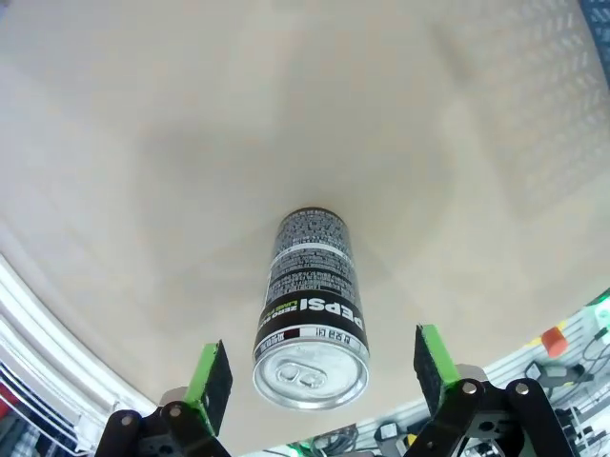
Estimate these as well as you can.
Operator: which one closer to camera, the surface at x=334, y=160 or the surface at x=477, y=292?
Robot: surface at x=334, y=160
Operator: does the surface at x=30, y=139 exceed 6.9 in in distance from the camera
Answer yes or no.
Robot: yes
Operator: Tell me how much more distant the surface at x=236, y=350 is than the surface at x=304, y=387. (Unit: inches)
Robot: 7.6
Operator: What is the distance between the camera and the surface at x=120, y=360 (inches)?
Robot: 13.9
Operator: Distance of the surface at x=250, y=200 relative to the surface at x=236, y=350 (inches)?
Robot: 6.5
